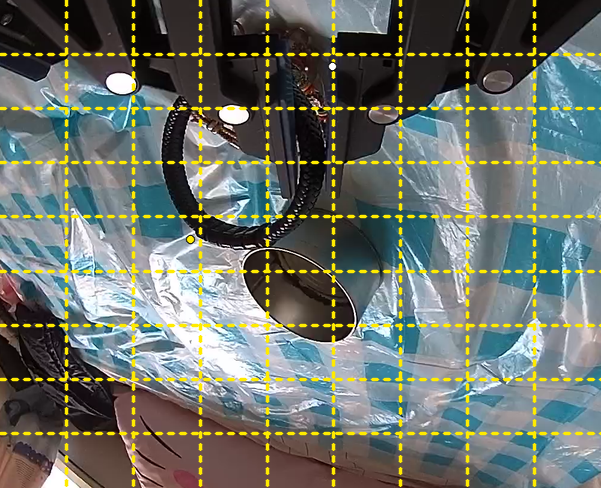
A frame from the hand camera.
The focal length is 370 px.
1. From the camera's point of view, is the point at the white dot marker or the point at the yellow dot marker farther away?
My answer is the point at the yellow dot marker.
